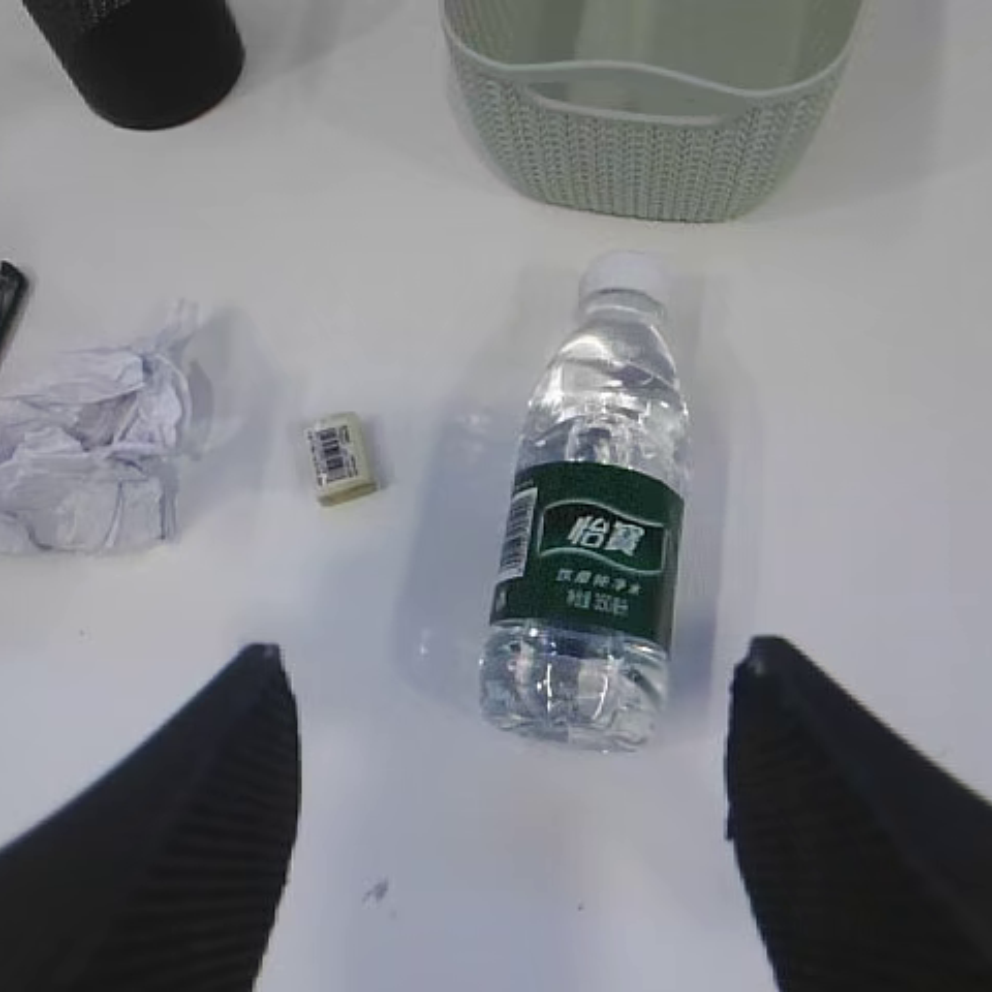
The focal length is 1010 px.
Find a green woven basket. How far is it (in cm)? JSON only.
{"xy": [645, 114], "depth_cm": 35.6}
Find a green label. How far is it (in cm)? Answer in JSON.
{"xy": [594, 519], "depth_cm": 32.0}
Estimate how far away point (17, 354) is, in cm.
43.2
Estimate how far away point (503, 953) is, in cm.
32.6
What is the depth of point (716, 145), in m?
0.366
